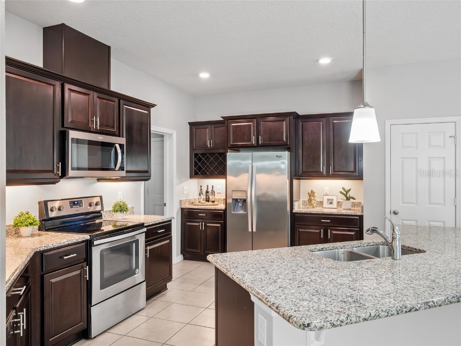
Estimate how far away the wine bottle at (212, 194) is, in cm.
598.8
